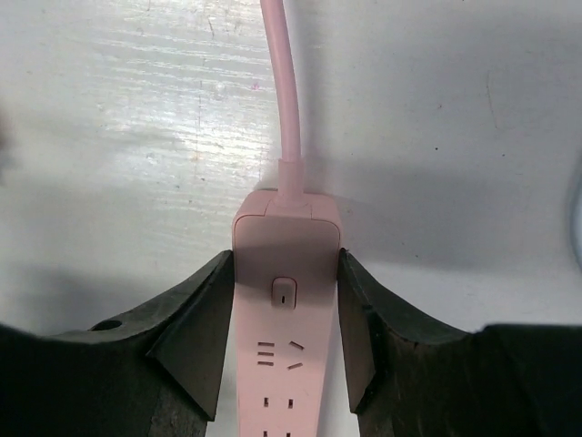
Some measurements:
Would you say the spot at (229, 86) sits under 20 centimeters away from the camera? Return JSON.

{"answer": true}

